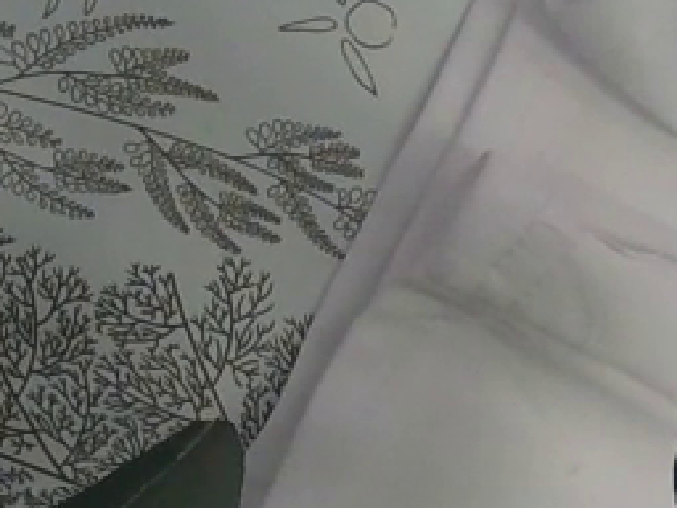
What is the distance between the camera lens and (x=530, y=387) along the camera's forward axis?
0.626 feet

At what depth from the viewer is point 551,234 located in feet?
0.602

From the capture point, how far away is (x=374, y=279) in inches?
7.28

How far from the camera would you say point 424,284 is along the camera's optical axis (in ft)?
0.608

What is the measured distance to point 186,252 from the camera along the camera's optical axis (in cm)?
18.5

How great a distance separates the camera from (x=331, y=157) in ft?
0.595

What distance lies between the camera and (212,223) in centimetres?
18.4

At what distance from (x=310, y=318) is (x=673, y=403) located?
0.232 ft

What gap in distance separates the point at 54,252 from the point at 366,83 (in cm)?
6.1

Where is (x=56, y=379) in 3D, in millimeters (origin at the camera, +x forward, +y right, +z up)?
(191, -50, -23)

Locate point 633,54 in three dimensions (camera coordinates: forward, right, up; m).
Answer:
(0.176, 0.051, 0.034)

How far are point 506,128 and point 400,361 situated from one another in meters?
0.046

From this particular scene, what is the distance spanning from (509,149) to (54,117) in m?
0.077

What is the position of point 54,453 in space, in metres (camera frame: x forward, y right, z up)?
(0.194, -0.051, -0.037)

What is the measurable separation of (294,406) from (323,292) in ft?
0.072

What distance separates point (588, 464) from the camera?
0.195 m

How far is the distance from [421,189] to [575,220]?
2.8 cm

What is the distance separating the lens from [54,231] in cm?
18.4
